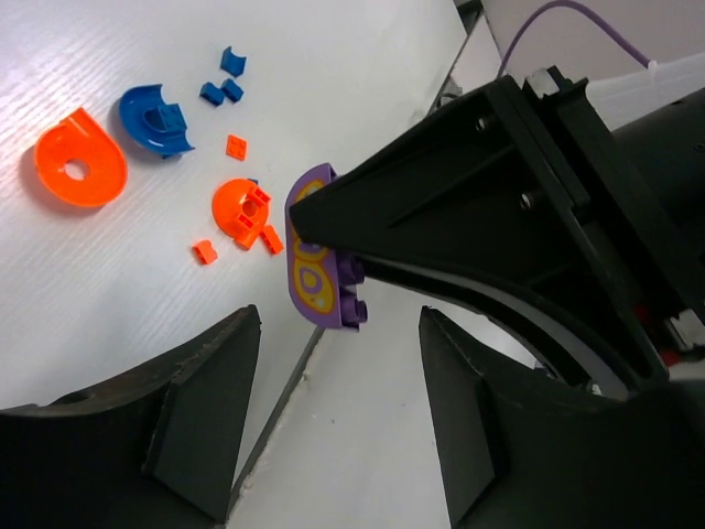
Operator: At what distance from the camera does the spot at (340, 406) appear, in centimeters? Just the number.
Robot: 40.8
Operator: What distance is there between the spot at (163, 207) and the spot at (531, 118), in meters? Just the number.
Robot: 0.250
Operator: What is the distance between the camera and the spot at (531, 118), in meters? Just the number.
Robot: 0.127
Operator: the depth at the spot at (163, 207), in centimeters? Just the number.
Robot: 29.6
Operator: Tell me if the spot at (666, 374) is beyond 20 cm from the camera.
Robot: nope
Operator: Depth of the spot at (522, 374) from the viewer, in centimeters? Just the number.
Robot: 8.7
